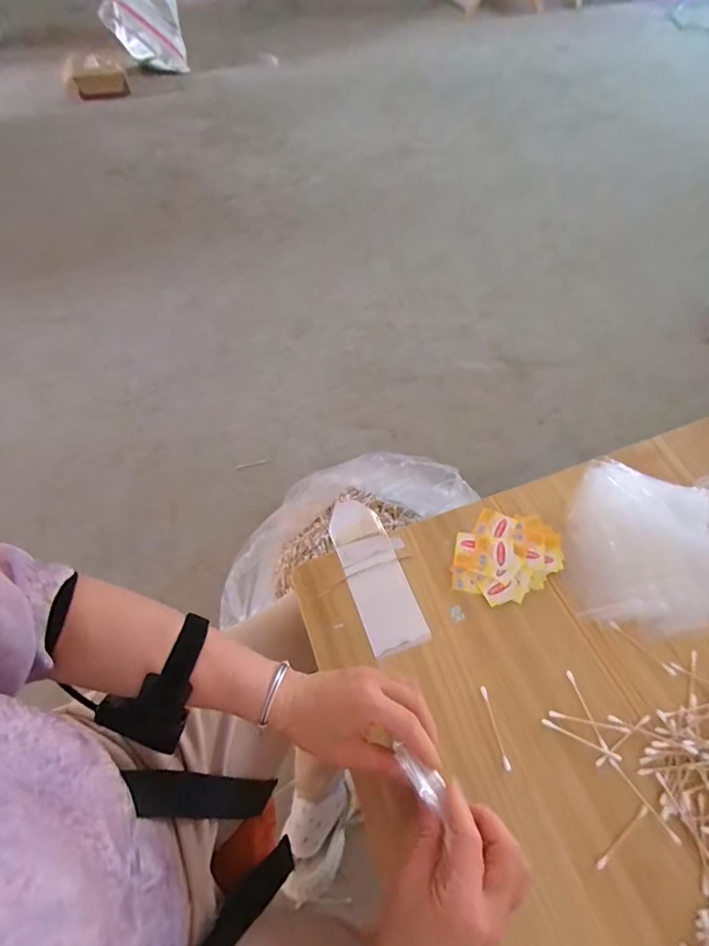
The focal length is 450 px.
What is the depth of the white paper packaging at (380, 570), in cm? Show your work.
Opposite edges: (347, 500), (404, 650)
True size ≈ 18.3 cm
Apparent size = √((404 - 347)² + (650 - 500)²) = 160 px
Distance from the camera = focal length × true size / apparent size = 450 × 18.3 / 160 = 51.5 cm
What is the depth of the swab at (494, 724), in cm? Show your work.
Opposite edges: (480, 686), (509, 772)
True size ≈ 8.5 cm
Apparent size = √((509 - 480)² + (772 - 686)²) = 91 px
Distance from the camera = focal length × true size / apparent size = 450 × 8.5 / 91 = 42.0 cm
